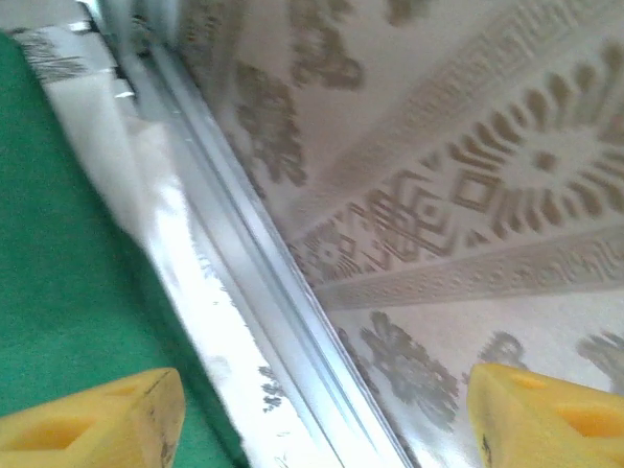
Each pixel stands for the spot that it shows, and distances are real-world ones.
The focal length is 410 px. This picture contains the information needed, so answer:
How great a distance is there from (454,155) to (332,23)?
0.06 m

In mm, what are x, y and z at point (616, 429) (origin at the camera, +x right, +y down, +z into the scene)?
(52, 33, 68)

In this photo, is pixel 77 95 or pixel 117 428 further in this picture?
pixel 77 95

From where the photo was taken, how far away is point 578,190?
8.2 centimetres

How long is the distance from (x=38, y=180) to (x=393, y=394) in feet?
0.66

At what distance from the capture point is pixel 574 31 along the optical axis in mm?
70

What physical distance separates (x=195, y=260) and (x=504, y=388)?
14.5cm

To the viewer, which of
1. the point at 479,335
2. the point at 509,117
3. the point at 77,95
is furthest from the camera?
the point at 77,95

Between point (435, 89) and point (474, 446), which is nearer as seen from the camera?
point (435, 89)

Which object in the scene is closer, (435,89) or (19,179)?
(435,89)

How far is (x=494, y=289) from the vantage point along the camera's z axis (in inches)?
4.72

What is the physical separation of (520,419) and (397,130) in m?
0.08

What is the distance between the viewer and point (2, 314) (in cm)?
14.1

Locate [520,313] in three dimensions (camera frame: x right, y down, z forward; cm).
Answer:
(6.0, 2.3, 11.6)

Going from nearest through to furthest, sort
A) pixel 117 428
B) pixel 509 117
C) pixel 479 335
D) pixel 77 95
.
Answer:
1. pixel 117 428
2. pixel 509 117
3. pixel 479 335
4. pixel 77 95

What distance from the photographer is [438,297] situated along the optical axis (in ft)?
0.49

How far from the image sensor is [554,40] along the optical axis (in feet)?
0.24

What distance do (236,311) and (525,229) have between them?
0.474 ft

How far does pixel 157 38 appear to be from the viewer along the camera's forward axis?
9.86 inches

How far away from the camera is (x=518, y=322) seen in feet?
0.39

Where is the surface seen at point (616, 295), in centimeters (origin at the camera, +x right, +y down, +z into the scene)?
(6.7, 1.3, 8.7)

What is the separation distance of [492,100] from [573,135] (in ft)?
0.06

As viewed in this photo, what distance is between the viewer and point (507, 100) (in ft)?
0.28
